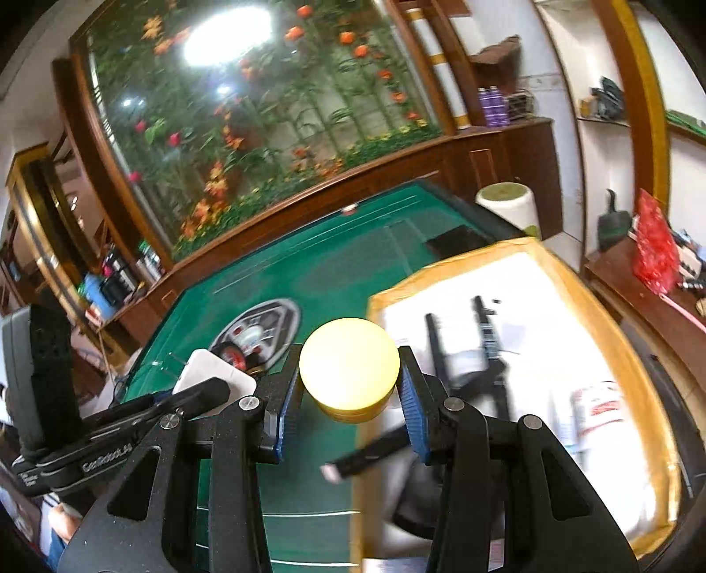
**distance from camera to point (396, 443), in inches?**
5.9 in

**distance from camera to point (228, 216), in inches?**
54.3 in

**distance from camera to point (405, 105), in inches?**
46.3 in

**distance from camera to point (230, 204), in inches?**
53.4 in

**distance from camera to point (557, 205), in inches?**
48.8 in

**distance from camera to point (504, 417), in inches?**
6.0 in

